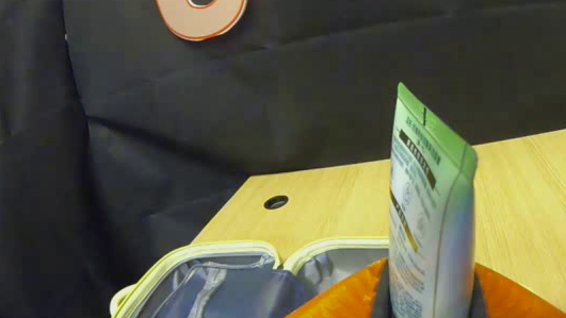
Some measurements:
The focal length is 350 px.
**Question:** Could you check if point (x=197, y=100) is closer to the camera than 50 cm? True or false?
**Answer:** False

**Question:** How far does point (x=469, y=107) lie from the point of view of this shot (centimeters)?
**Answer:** About 60.8 cm

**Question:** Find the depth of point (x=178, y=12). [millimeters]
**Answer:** About 701 mm

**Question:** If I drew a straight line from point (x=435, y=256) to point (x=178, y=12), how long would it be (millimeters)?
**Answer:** About 787 mm

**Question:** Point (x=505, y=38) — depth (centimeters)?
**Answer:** About 48.9 cm

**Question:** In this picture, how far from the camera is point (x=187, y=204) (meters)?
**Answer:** About 1.018 m

